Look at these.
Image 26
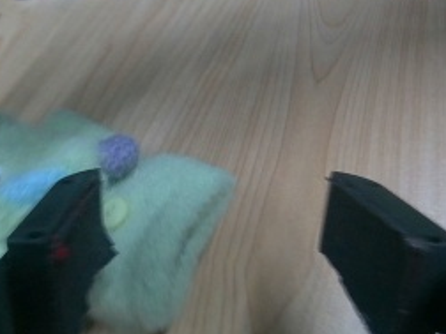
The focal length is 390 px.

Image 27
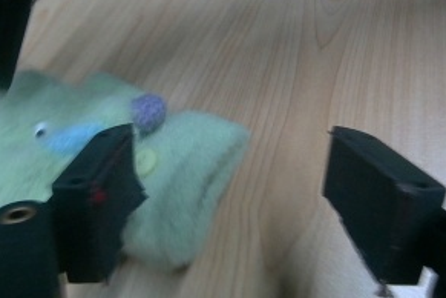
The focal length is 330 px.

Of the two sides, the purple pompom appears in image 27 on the left.
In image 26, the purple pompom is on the left.
